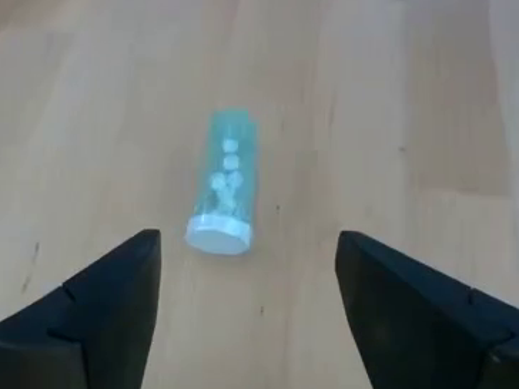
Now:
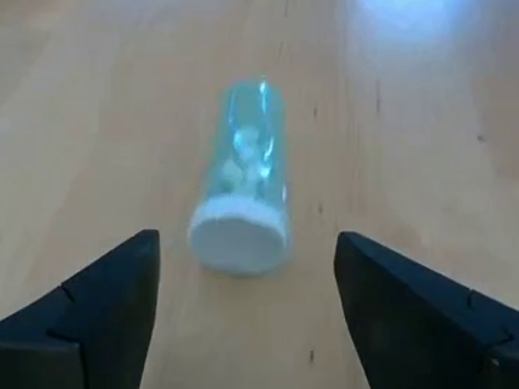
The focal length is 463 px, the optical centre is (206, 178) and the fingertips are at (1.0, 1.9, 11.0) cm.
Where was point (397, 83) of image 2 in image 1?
[348, 94]
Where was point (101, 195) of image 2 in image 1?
[124, 194]
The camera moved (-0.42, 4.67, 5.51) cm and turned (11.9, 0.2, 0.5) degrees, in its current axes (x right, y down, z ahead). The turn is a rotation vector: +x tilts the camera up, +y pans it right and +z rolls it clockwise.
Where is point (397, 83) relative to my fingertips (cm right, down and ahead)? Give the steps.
Same point in image 1: (348, 94)
Lens distortion: small
Corrected for the turn = (348, 94) rotated by (-11.9, -0.2, -0.5) degrees = (344, 190)
Disparity in y = 190 - 83 = 107 px
Pixels from centre = 190 - 178 = 12 px
Depth = (focal length × move down - pixels from centre × move ahead) / disparity = (463 × 4.67 - 12 × 5.51) / 107 = (2162.21 - 66.12) / 107 = 2096.09 / 107 = 19.6 cm
Right of the camera = (x - centre x) × depth / focal length = (397 - 206) × 19.6 / 463 = 8.1 cm
Down from the camera = (y - centre y) × depth / focal length = (83 - 178) × 19.6 / 463 = -4.0 cm
From the fingertips = (right, down, depth) - fingertips = (8.1, -4.0, 19.6) - (1.0, 1.9, 11.0) = (7.1, -5.9, 8.6) cm
Between the fingers? no
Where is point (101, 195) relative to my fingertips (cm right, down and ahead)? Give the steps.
Same point in image 1: (124, 194)
Lens distortion: small
Corrected for the turn = (124, 194) rotated by (-11.9, -0.2, -0.5) degrees = (120, 293)
Disparity in y = 293 - 195 = 98 px
Pixels from centre = 293 - 178 = 115 px
Depth = (focal length × move down - pixels from centre × move ahead) / disparity = (463 × 4.67 - 115 × 5.51) / 98 = (2162.21 - 633.65) / 98 = 1528.56 / 98 = 15.6 cm
Right of the camera = (x - centre x) × depth / focal length = (101 - 206) × 15.6 / 463 = -3.5 cm
Down from the camera = (y - centre y) × depth / focal length = (195 - 178) × 15.6 / 463 = 0.6 cm
From the fingertips = (right, down, depth) - fingertips = (-3.5, 0.6, 15.6) - (1.0, 1.9, 11.0) = (-4.5, -1.3, 4.6) cm
Between the fingers? no
